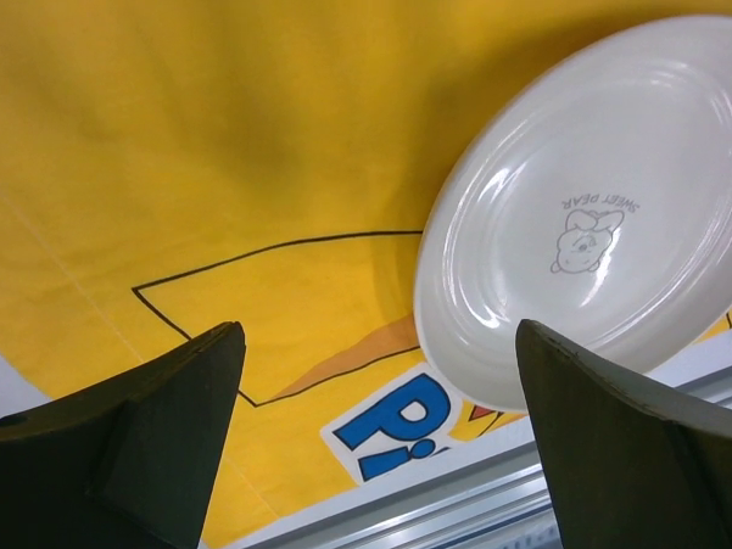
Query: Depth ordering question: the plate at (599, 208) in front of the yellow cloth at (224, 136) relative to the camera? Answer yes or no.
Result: no
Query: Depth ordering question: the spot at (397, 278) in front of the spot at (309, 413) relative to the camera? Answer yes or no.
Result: yes
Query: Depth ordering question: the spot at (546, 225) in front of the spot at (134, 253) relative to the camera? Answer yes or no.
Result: no
